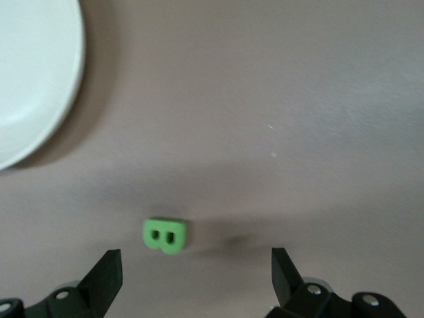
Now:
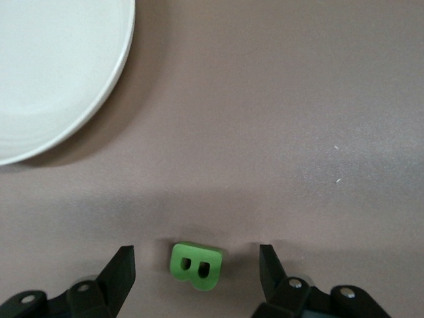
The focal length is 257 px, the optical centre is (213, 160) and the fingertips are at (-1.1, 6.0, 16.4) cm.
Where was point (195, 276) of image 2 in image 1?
[163, 244]
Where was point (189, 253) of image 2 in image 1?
[156, 226]
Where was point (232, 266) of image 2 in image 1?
[200, 234]
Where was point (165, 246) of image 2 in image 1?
[139, 222]
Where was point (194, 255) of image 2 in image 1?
[161, 227]
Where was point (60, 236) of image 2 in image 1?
[53, 224]
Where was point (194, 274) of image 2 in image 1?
[163, 242]
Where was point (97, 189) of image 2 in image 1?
[77, 182]
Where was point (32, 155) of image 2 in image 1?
[16, 160]
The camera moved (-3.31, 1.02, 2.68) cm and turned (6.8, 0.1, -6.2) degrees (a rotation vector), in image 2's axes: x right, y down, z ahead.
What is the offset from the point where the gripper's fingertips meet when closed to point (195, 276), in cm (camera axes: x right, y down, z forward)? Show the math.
Same point in image 1: (163, 244)
Lens distortion: small
Corrected for the turn = (163, 244) rotated by (-6.8, -0.1, 6.2) degrees = (149, 273)
Parallax in x = 149 - 195 = -46 px
Pixels from centre = 149 - 213 = -64 px
Depth = (focal length × move right - pixels from centre × move ahead) / parallax = (257 × (-3.31) - (-64) × 2.68) / (-46) = (-850.67 - (-171.52)) / (-46) = -679.15 / (-46) = 14.8 cm
Right of the camera = (x - centre x) × depth / focal length = (195 - 213) × 14.8 / 257 = -1.0 cm
Down from the camera = (y - centre y) × depth / focal length = (276 - 160) × 14.8 / 257 = 6.7 cm
Offset = (right, down, depth) - fingertips = (-1.0, 6.7, 14.8) - (-1.1, 6.0, 16.4) = (0.1, 0.7, -1.6) cm
Between the fingers? yes
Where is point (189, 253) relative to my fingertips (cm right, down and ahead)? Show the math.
Same point in image 1: (156, 226)
Lens distortion: small
Corrected for the turn = (156, 226) rotated by (-6.8, -0.1, 6.2) degrees = (145, 253)
Parallax in x = 145 - 189 = -44 px
Pixels from centre = 145 - 213 = -68 px
Depth = (focal length × move right - pixels from centre × move ahead) / parallax = (257 × (-3.31) - (-68) × 2.68) / (-44) = (-850.67 - (-182.24)) / (-44) = -668.43 / (-44) = 15.2 cm
Right of the camera = (x - centre x) × depth / focal length = (189 - 213) × 15.2 / 257 = -1.4 cm
Down from the camera = (y - centre y) × depth / focal length = (253 - 160) × 15.2 / 257 = 5.5 cm
Offset = (right, down, depth) - fingertips = (-1.4, 5.5, 15.2) - (-1.1, 6.0, 16.4) = (-0.3, -0.5, -1.2) cm
Between the fingers? yes
